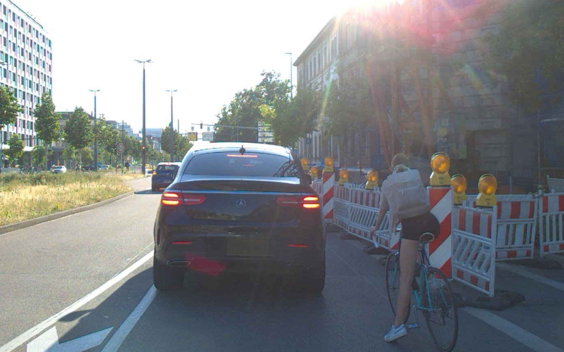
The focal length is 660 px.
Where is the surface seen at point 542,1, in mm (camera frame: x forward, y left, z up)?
(11763, -4598, 2953)

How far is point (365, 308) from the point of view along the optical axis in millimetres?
7181

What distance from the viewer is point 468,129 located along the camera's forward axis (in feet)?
54.8

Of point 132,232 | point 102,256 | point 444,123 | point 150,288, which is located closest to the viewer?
point 150,288

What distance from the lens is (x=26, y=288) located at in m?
7.76

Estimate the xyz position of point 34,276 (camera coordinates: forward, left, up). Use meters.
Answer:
(8.45, 3.20, -1.25)

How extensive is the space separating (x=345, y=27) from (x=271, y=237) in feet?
145

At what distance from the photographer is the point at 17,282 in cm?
817

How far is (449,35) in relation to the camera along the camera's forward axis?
56.7 feet

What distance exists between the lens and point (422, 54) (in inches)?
594

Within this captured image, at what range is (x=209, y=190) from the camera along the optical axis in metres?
6.93

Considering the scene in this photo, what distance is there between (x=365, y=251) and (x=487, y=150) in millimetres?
6333

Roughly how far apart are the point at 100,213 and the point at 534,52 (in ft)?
40.1

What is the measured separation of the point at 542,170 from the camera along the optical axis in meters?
17.6

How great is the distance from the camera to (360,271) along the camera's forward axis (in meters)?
9.75

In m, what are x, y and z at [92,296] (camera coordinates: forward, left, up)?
(7.38, 2.13, -1.30)

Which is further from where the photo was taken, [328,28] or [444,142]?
[328,28]

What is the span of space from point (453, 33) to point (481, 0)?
15.5 ft

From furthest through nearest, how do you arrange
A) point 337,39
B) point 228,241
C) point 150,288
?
point 337,39, point 150,288, point 228,241

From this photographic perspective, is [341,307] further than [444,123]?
No

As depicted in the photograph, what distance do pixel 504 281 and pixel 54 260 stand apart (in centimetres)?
647

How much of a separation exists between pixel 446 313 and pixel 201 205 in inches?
110

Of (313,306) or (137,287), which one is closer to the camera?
(313,306)
